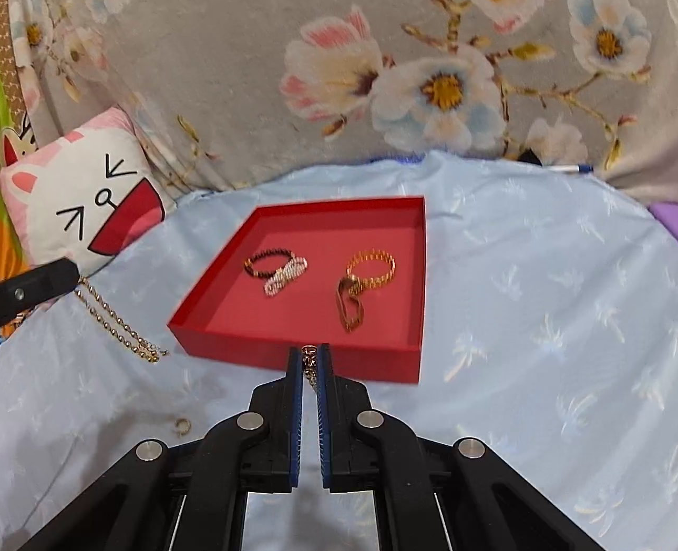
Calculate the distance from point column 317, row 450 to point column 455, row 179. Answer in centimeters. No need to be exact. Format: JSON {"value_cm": 41}
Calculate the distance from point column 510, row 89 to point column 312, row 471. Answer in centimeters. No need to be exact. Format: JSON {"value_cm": 56}
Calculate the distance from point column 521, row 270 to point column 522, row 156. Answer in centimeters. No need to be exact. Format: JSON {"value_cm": 29}
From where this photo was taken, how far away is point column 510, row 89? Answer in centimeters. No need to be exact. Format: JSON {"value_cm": 40}
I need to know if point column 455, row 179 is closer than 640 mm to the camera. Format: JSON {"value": true}
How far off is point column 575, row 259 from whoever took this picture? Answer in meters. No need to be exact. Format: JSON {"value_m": 0.33}
